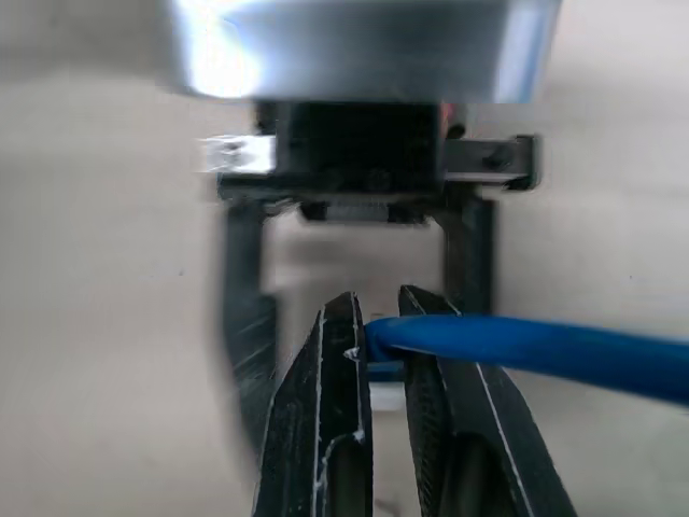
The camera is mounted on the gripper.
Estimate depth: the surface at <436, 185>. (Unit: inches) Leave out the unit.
4.0
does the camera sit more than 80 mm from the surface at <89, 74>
yes
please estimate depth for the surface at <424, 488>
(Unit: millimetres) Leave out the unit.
69
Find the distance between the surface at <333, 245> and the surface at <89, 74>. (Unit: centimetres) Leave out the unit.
13.0
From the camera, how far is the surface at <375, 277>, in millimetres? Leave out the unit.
135
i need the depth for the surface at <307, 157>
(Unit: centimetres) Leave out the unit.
10.2
